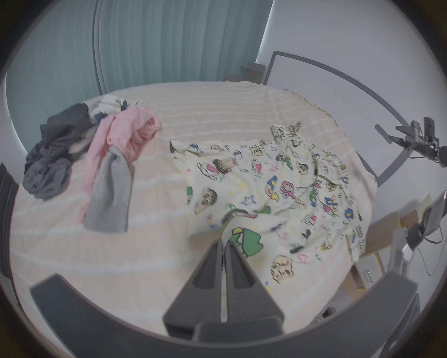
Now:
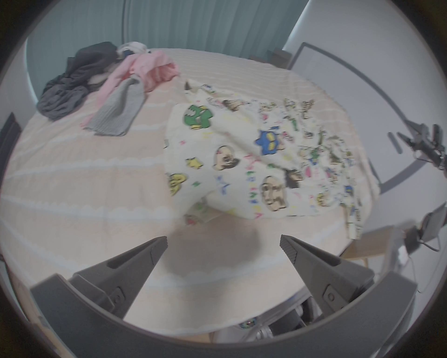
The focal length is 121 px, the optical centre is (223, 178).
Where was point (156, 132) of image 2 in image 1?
[157, 225]
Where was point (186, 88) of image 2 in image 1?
[171, 150]
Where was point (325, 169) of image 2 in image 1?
[325, 203]
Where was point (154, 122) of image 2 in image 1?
[151, 211]
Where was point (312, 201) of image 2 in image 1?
[316, 251]
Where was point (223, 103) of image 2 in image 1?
[214, 165]
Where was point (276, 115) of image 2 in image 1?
[269, 157]
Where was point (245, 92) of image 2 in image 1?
[232, 134]
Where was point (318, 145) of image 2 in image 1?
[314, 176]
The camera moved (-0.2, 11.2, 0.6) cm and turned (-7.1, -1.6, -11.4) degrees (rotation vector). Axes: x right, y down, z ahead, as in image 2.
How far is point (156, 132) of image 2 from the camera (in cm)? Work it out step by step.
Match in image 1: (157, 225)
Lens distortion: too large to triangulate
Estimated depth ≈ 18.5 cm
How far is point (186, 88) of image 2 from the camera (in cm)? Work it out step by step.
Match in image 1: (171, 150)
Lens distortion: too large to triangulate
Estimated depth ≈ 25.9 cm
